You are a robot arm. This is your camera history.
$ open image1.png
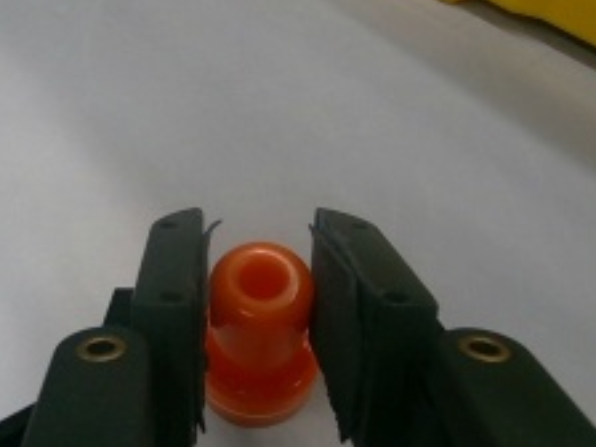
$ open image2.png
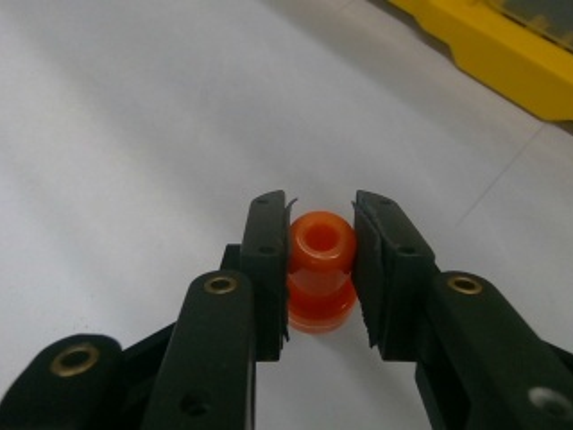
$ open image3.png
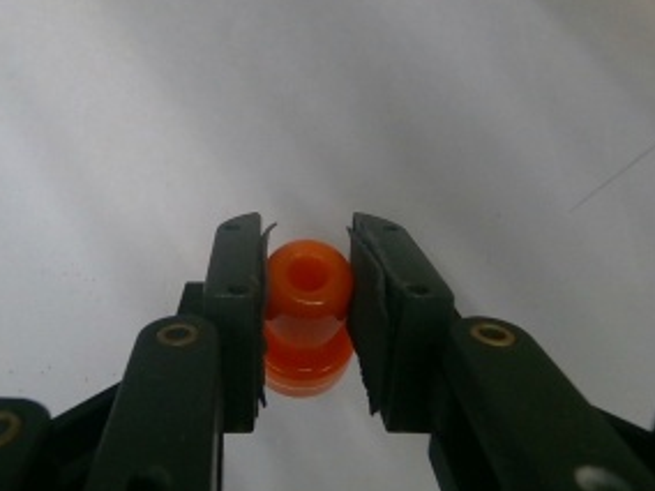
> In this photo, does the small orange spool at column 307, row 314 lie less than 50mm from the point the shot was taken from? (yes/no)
No.
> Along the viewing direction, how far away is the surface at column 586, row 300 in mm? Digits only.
150
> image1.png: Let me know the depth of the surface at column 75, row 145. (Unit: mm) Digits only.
159
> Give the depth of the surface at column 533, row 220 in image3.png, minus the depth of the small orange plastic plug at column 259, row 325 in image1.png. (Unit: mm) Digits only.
66
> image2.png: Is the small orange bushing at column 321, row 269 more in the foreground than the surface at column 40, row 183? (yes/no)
Yes.
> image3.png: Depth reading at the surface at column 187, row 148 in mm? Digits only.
149
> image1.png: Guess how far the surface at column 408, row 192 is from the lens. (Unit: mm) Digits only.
164
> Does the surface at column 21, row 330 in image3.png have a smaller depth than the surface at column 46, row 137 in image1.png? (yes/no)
Yes.
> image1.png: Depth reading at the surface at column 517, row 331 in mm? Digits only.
140
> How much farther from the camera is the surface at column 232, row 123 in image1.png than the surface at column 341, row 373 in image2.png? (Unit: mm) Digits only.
40
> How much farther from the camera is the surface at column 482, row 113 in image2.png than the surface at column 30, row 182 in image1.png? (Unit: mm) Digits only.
33
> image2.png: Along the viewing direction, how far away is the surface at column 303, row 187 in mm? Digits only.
163
